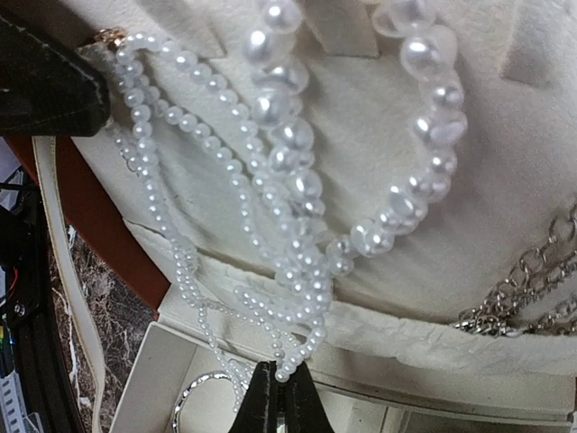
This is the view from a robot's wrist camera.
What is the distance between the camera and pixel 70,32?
5.0 centimeters
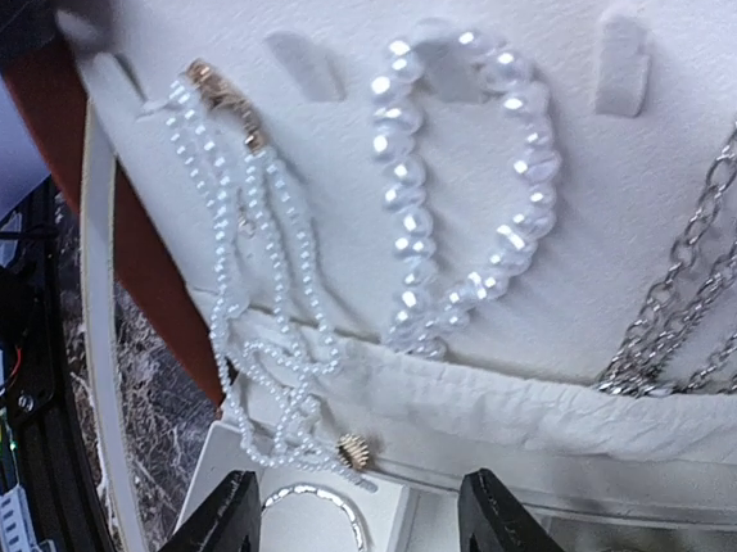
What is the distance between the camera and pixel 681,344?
8.6 centimeters
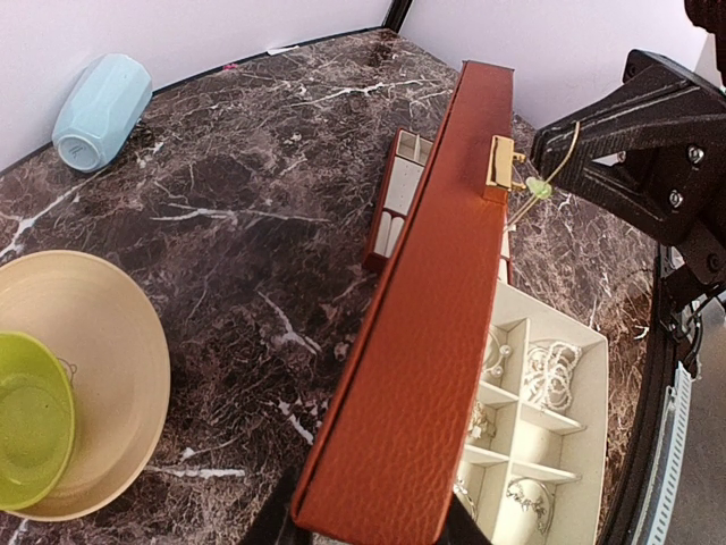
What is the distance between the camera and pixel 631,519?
29.1 centimeters
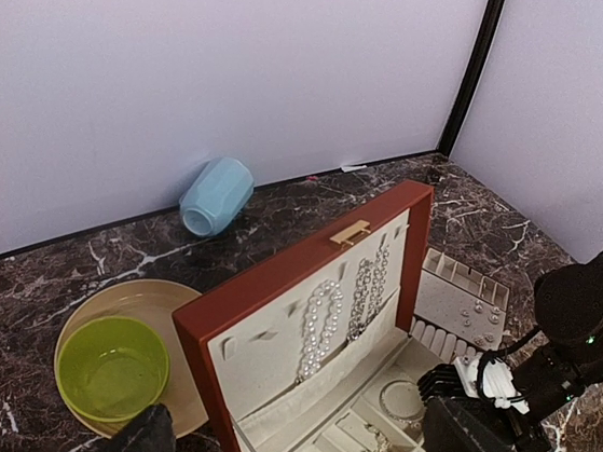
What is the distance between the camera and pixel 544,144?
72.7 centimeters
